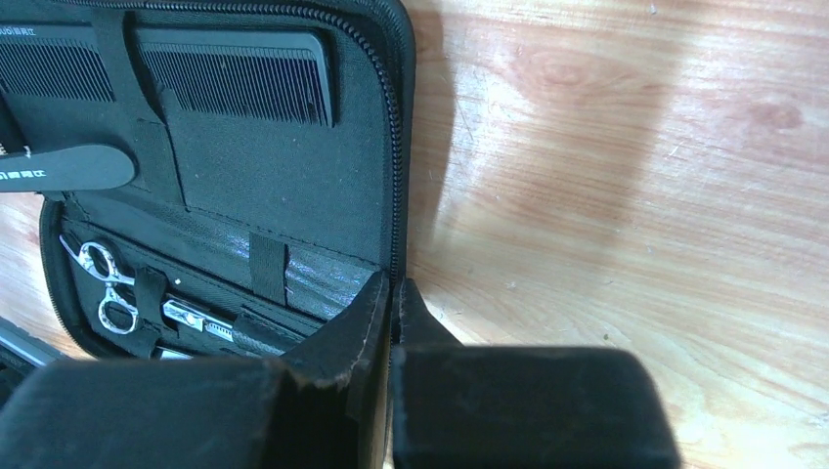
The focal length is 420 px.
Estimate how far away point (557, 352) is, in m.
0.034
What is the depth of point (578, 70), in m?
0.102
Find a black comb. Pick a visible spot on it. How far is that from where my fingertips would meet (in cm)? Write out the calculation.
Where the fingertips would meet: at (393, 282), depth ≈ 14.9 cm
Black comb: at (245, 73), depth ≈ 13.2 cm
Ahead = object depth - fingertip depth = 13.2 - 14.9 = -1.7 cm
Right of the fingertips ≈ -4.6 cm
Down from the fingertips ≈ -6.8 cm
Total distance = sqrt(ahead^2 + right^2 + down^2) = sqrt((-1.7)^2 + (-4.6)^2 + (-6.8)^2) = 8.4 cm
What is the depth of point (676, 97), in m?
0.095
